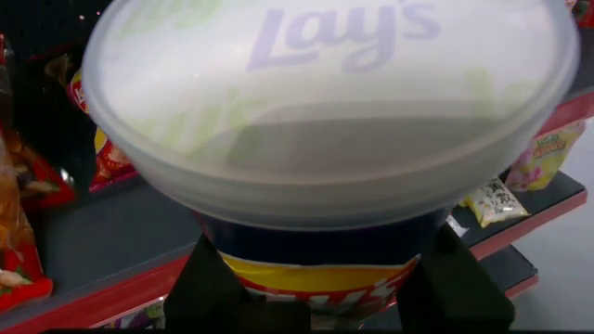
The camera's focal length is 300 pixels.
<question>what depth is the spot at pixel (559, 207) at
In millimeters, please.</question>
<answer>Roughly 813 millimeters</answer>
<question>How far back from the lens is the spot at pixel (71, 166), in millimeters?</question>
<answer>Roughly 456 millimeters</answer>
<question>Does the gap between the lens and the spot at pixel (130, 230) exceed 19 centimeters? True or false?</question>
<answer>True</answer>
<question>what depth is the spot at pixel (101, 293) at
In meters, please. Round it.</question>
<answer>Roughly 0.32 meters</answer>
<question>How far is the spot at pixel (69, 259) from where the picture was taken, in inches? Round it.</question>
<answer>Roughly 14 inches</answer>
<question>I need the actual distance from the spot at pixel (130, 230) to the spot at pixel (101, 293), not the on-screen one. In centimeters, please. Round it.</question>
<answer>Roughly 8 centimeters</answer>
